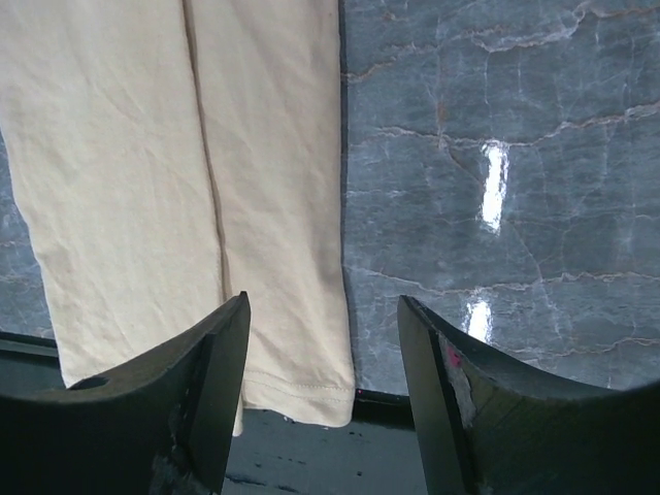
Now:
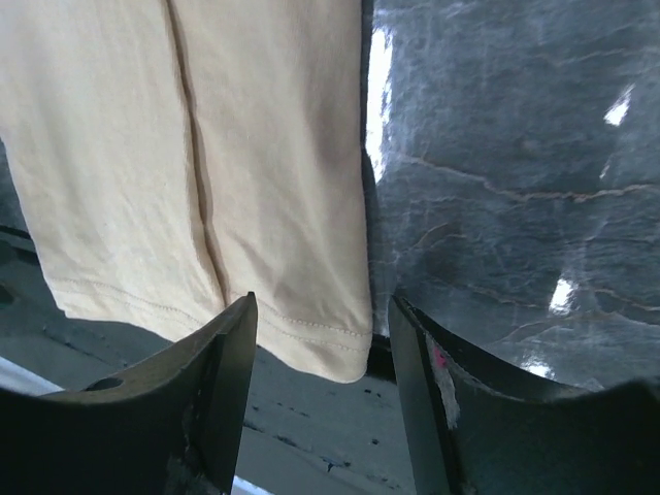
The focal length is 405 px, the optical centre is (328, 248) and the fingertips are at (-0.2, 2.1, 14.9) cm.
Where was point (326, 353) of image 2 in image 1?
[323, 406]
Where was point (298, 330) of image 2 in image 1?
[303, 392]
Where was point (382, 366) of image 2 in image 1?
[361, 413]
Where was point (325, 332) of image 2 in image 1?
[322, 391]
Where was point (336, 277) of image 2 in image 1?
[328, 351]
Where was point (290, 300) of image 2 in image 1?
[295, 371]
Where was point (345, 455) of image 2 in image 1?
[336, 490]
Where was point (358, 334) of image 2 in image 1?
[346, 389]
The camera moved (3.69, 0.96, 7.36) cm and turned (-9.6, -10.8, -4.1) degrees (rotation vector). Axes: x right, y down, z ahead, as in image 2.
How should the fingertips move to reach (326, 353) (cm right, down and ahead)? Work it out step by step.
Same point in image 1: (323, 406)
Lens distortion: small
Corrected for the turn = (323, 406) rotated by (9.6, 10.8, 4.1) degrees = (390, 335)
Disparity in x = 390 - 326 = 64 px
Pixels from centre = 390 - 328 = 62 px
Depth = (focal length · move right - pixels from centre · move ahead) / disparity = (405 · 3.69 - 62 · 7.36) / 64 = (1494.45 - 456.32) / 64 = 1038.13 / 64 = 16.2 cm
Right of the camera = (x - centre x) · depth / focal length = (326 - 328) · 16.2 / 405 = -0.1 cm
Down from the camera = (y - centre y) · depth / focal length = (353 - 248) · 16.2 / 405 = 4.2 cm
From the fingertips = (right, down, depth) - fingertips = (-0.1, 4.2, 16.2) - (-0.2, 2.1, 14.9) = (0.1, 2.1, 1.3) cm
Between the fingers? no
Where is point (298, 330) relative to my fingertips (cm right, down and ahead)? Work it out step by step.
Same point in image 1: (303, 392)
Lens distortion: small
Corrected for the turn = (303, 392) rotated by (9.6, 10.8, 4.1) degrees = (372, 320)
Disparity in x = 372 - 298 = 74 px
Pixels from centre = 372 - 328 = 44 px
Depth = (focal length · move right - pixels from centre · move ahead) / disparity = (405 · 3.69 - 44 · 7.36) / 74 = (1494.45 - 323.84) / 74 = 1170.61 / 74 = 15.8 cm
Right of the camera = (x - centre x) · depth / focal length = (298 - 328) · 15.8 / 405 = -1.2 cm
Down from the camera = (y - centre y) · depth / focal length = (330 - 248) · 15.8 / 405 = 3.2 cm
From the fingertips = (right, down, depth) - fingertips = (-1.2, 3.2, 15.8) - (-0.2, 2.1, 14.9) = (-1.0, 1.1, 0.9) cm
Between the fingers? maybe
